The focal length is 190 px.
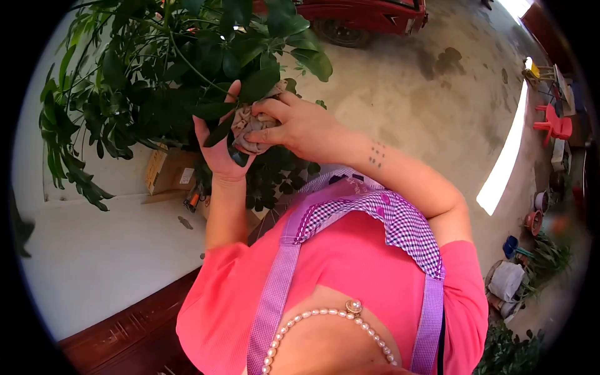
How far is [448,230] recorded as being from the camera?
0.670ft

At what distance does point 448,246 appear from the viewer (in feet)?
0.600

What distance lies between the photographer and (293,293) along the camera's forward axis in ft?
0.537

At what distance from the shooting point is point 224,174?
291 mm

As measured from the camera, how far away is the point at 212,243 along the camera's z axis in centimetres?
32.3

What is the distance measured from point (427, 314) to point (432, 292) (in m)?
0.026

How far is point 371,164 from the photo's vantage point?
0.240m

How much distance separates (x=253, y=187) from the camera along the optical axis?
26.17 inches

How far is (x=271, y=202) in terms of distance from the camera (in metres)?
0.763

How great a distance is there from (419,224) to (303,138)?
18.8 centimetres

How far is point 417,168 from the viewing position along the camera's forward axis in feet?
0.754

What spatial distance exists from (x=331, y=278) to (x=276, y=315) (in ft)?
0.222

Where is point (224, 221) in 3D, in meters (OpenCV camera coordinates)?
(-0.137, 0.065, 0.312)

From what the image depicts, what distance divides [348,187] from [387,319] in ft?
0.733

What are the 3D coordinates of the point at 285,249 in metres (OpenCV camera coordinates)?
(-0.019, 0.071, 0.200)

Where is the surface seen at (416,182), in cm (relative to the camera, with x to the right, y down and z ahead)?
(15.6, -0.2, 23.2)
